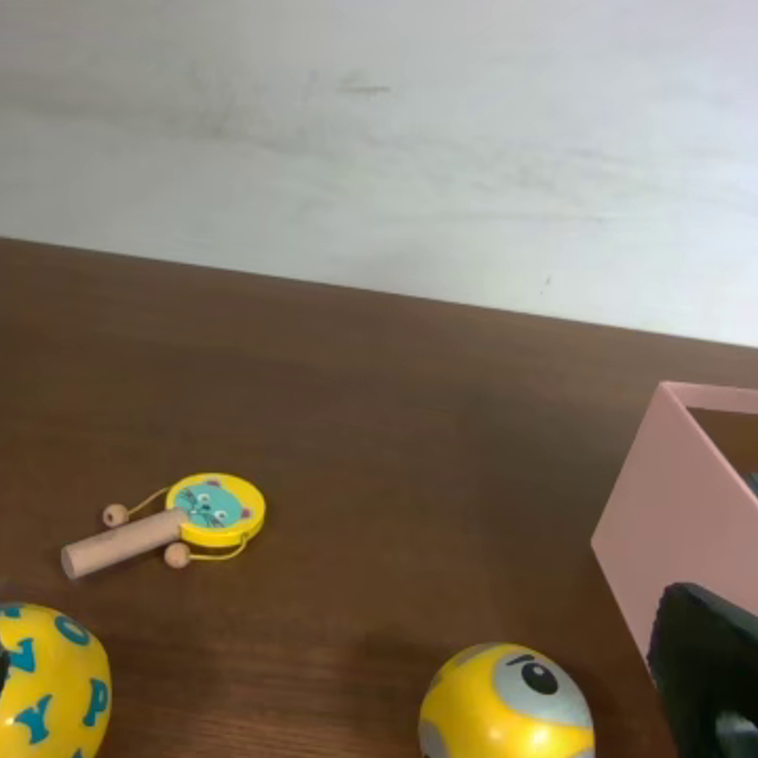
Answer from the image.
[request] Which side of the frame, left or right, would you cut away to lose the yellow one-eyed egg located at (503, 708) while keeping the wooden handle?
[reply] right
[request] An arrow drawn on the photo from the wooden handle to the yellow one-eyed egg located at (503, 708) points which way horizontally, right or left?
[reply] right
